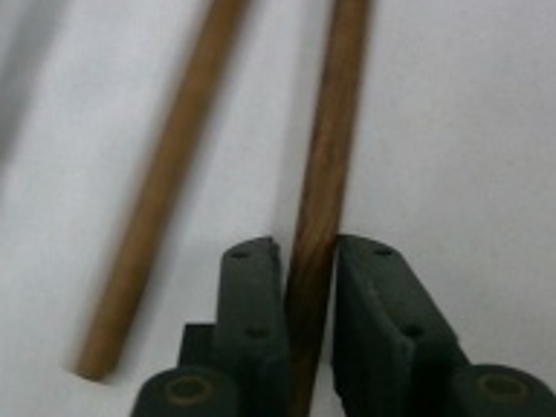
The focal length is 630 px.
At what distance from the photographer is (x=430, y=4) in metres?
0.12

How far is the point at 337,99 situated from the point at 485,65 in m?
0.03

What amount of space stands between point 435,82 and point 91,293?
7.2 cm

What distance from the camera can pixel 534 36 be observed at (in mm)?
116

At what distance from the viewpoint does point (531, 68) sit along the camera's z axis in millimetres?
115

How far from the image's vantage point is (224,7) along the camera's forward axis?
113 mm

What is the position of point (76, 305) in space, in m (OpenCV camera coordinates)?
(-0.036, 0.017, 0.109)

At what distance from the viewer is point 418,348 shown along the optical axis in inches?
2.71

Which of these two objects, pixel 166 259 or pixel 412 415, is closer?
pixel 412 415

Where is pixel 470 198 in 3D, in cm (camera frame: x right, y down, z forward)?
(3.4, -0.2, 11.3)

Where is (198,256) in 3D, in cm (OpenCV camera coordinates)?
(-1.4, 0.9, 11.0)

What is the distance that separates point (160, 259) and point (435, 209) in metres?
0.05

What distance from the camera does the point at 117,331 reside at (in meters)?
0.11

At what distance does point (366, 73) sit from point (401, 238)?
0.098ft

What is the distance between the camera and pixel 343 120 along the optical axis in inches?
4.40

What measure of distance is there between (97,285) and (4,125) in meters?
0.03

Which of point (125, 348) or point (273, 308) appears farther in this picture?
point (125, 348)

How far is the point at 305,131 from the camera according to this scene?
11.3 centimetres

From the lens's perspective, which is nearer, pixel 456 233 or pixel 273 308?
pixel 273 308

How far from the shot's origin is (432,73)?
0.376 feet
